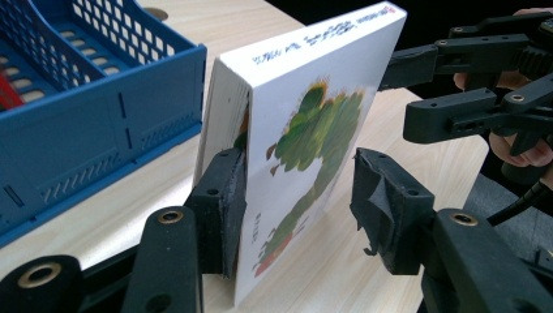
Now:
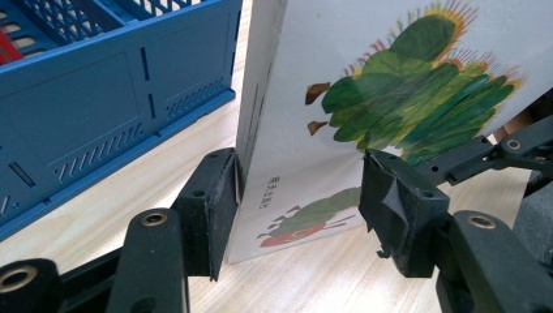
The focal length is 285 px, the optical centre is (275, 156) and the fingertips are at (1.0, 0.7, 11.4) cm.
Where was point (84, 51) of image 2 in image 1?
[70, 98]
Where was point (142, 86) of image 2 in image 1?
[120, 123]
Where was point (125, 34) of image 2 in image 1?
[106, 83]
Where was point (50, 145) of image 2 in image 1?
[39, 172]
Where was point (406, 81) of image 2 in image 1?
[311, 121]
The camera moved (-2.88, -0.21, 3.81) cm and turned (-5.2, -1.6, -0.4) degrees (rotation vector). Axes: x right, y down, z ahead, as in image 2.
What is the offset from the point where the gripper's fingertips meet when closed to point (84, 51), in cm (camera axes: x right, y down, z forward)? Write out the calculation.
Same point in image 1: (70, 98)
Lens distortion: small
Without the rotation = (70, 98) rotated by (5.2, 1.6, 0.4) degrees = (78, 70)
Shift in y = 70 - 51 = 19 px
Pixels from centre = 70 - 156 = -86 px
Depth = (focal length * move down - pixels from centre * move ahead) / shift = (285 * (-0.21) - (-86) * 3.81) / 19 = (-59.85 - (-327.66)) / 19 = 267.81 / 19 = 14.1 cm
Right of the camera ≈ -9.6 cm
Down from the camera ≈ -5.3 cm
Offset = (right, down, depth) - fingertips = (-9.6, -5.3, 14.1) - (1.0, 0.7, 11.4) = (-10.6, -6.0, 2.7) cm
Between the fingers? no
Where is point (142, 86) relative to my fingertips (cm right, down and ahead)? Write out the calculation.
Same point in image 1: (120, 123)
Lens distortion: small
Without the rotation = (120, 123) rotated by (5.2, 1.6, 0.4) degrees = (128, 96)
Shift in x = 128 - 142 = -14 px
Pixels from centre = 128 - 275 = -147 px
Depth = (focal length * move right - pixels from centre * move ahead) / shift = (285 * (-2.88) - (-147) * 3.81) / (-14) = (-820.8 - (-560.07)) / (-14) = -260.73 / (-14) = 18.6 cm
Right of the camera = (x - centre x) * depth / focal length = (142 - 275) * 18.6 / 285 = -8.7 cm
Down from the camera = (y - centre y) * depth / focal length = (86 - 156) * 18.6 / 285 = -4.6 cm
Offset = (right, down, depth) - fingertips = (-8.7, -4.6, 18.6) - (1.0, 0.7, 11.4) = (-9.7, -5.3, 7.2) cm
Between the fingers? no
